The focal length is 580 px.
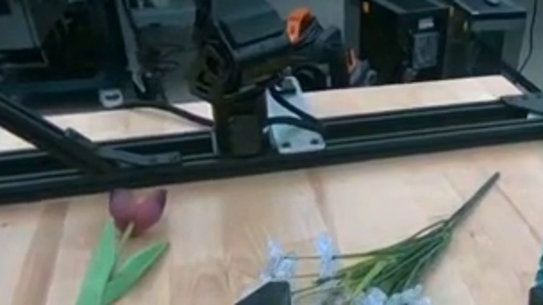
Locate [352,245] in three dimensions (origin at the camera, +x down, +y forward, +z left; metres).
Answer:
(0.082, 0.499, -0.072)

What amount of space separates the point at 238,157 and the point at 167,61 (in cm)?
254.5

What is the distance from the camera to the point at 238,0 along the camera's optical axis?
54.5cm

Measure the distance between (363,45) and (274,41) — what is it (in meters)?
1.90

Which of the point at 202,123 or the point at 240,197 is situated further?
the point at 202,123

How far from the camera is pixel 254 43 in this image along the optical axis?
0.54 meters

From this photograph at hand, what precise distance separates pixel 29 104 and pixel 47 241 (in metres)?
2.27

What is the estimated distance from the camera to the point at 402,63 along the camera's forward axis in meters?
2.20

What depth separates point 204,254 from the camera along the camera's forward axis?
1.656 feet

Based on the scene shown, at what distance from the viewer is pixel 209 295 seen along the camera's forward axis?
1.510 ft

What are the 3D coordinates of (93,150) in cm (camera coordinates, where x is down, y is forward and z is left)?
(0.0, 58.2, 16.6)

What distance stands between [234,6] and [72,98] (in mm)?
2312

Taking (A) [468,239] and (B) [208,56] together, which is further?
(B) [208,56]

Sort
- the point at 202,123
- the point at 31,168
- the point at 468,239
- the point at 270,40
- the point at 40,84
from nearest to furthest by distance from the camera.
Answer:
the point at 468,239, the point at 270,40, the point at 31,168, the point at 202,123, the point at 40,84

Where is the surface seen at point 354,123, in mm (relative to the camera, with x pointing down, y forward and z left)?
(-32, 651, -95)

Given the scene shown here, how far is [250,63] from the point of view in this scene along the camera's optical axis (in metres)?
0.53

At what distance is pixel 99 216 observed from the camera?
563 mm

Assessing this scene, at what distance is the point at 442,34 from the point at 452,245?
185.4 cm

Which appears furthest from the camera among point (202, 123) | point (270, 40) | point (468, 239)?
point (202, 123)

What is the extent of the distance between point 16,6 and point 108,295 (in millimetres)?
2335

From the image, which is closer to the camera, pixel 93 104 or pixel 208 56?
pixel 208 56

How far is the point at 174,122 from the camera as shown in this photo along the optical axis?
2.324ft

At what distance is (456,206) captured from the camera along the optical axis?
0.54 m
